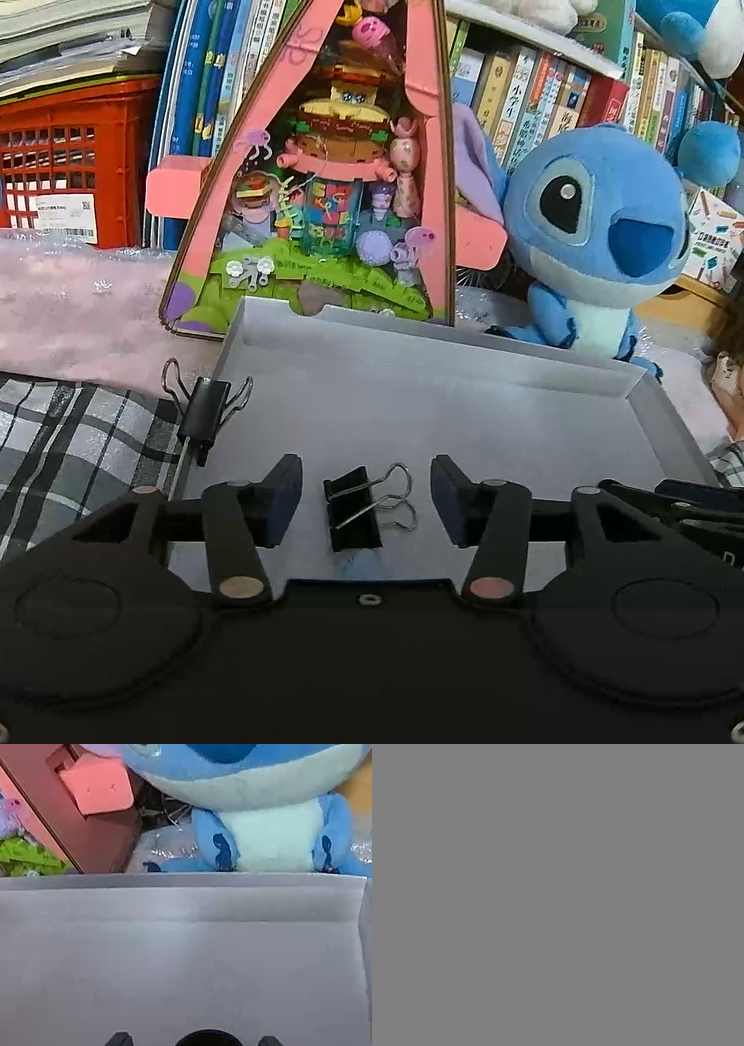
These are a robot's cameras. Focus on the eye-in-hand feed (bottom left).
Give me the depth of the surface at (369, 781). Roughly 30.0 centimetres.
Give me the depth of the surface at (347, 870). Roughly 23.8 centimetres.
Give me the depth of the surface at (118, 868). Roughly 31.0 centimetres.
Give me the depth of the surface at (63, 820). Roughly 26.3 centimetres.
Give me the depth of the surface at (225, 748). Roughly 19.7 centimetres.
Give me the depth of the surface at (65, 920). Roughly 27.2 centimetres.
